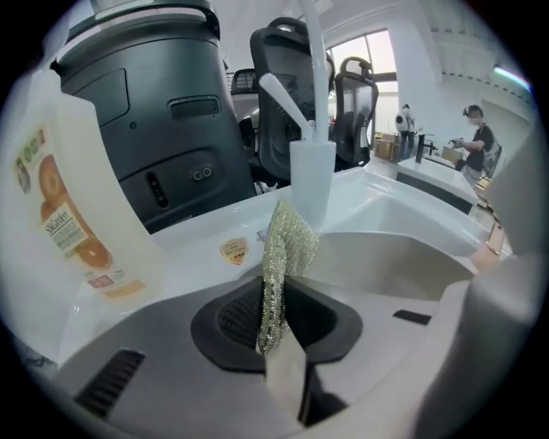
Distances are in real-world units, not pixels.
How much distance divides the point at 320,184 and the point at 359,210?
0.11m

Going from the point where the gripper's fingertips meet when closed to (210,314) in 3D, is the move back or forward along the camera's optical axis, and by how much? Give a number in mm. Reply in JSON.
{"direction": "back", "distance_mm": 56}

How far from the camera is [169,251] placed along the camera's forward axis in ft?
0.50

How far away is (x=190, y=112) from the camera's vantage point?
0.22 m

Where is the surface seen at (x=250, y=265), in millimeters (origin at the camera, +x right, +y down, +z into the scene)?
(-26, 59, 147)

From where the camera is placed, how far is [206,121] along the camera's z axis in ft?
0.82

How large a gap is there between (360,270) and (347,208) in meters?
0.10

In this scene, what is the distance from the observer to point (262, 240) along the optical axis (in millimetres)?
174

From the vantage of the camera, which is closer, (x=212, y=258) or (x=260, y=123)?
(x=212, y=258)

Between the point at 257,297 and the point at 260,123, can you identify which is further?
the point at 260,123

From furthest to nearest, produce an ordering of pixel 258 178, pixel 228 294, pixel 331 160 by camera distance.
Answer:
pixel 258 178
pixel 331 160
pixel 228 294

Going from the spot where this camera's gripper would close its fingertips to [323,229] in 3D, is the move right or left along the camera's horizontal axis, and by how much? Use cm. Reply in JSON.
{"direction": "right", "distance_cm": 6.5}

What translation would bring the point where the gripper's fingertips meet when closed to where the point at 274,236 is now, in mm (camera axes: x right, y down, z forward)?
(-6, -36, 2)

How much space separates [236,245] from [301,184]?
11.7cm

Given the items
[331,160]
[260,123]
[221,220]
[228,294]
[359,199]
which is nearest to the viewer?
[228,294]

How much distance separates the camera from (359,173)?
0.30m

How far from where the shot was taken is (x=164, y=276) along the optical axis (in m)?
0.13

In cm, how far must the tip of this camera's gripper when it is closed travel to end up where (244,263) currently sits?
5.7

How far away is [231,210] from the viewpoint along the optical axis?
0.661 ft

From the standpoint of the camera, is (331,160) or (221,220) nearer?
(331,160)

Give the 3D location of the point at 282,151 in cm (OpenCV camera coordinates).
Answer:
(4.8, -30.1, 56.3)

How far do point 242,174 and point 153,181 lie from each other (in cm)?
24.5

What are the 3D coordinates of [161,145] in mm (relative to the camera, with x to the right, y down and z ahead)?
(-238, -152, 206)

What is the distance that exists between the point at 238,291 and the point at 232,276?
0.07 meters

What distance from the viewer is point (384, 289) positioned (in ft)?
0.45

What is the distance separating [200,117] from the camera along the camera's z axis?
0.24 metres

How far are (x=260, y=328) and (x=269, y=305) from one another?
25 mm
